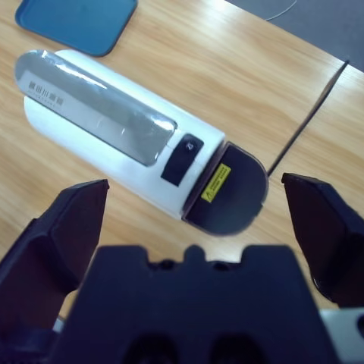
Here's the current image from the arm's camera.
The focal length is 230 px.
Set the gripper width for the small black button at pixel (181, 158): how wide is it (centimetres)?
It measures about 2.1 cm.
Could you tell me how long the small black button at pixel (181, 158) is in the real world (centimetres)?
4.8 cm end to end.
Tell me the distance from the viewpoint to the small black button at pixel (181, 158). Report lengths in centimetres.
20.4 cm, roughly.
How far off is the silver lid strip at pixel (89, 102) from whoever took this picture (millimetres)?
Estimated at 209 mm.
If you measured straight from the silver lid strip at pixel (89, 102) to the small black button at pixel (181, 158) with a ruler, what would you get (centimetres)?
Looks like 10.0 cm.
